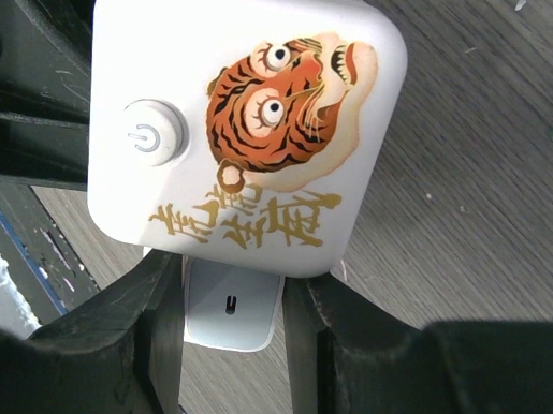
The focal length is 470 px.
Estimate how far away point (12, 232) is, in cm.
37.5
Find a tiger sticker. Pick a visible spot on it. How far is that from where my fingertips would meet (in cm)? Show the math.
Where the fingertips would meet: pixel (236, 247), depth ≈ 14.9 cm
Tiger sticker: pixel (287, 94), depth ≈ 8.2 cm
Ahead = object depth - fingertip depth = 8.2 - 14.9 = -6.7 cm
Right of the fingertips ≈ 1.0 cm
Down from the fingertips ≈ -3.5 cm
Total distance = sqrt(ahead^2 + right^2 + down^2) = sqrt((-6.7)^2 + 1.0^2 + (-3.5)^2) = 7.6 cm
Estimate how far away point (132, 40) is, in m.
0.081
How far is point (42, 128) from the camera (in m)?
0.152
